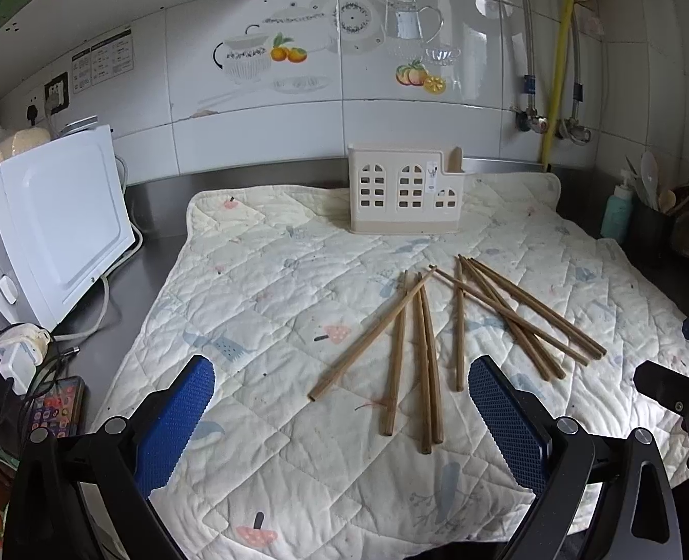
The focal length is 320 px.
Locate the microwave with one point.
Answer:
(52, 225)

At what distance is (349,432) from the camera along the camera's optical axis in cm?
21.9

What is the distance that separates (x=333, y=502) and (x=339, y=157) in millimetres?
540

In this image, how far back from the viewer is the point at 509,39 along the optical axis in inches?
17.30

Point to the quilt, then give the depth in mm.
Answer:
[288,271], 424 mm

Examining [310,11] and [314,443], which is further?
[310,11]

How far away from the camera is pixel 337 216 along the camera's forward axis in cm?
57.2

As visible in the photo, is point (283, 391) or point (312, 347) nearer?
point (283, 391)

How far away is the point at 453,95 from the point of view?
1.674ft

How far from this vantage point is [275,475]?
18.8cm

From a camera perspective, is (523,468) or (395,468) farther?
(395,468)

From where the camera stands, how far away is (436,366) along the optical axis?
0.265m

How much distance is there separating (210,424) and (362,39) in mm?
606

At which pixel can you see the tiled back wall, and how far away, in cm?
[390, 112], 52.4 cm

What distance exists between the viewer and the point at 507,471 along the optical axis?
176 mm

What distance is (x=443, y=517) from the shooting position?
6.21 inches

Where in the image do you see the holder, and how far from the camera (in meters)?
(403,192), 0.482 meters

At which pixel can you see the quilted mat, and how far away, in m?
[257,287], 0.393 m

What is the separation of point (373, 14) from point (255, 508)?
686mm

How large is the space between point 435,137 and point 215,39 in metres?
0.461

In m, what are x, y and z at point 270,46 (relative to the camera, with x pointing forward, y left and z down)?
(0.437, 0.130, -0.411)

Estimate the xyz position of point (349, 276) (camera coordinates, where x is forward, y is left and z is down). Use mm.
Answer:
(407, -6, -5)
